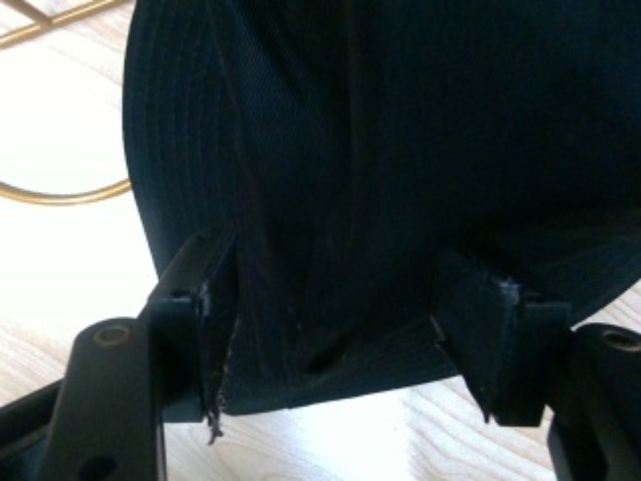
> Along the viewing direction, how far away is the spot at pixel <159, 251>?
19.5 centimetres
> Depth-wise, which is further back, the spot at pixel <315, 395> or the spot at pixel <547, 335>?
The spot at pixel <315, 395>
> What's the as-the-crow-flies distance from the spot at pixel <217, 97> to the spot at pixel <621, 287>?
19.8 centimetres
> What's the z-distance of the spot at pixel <43, 341> from the camera?
20.2 centimetres
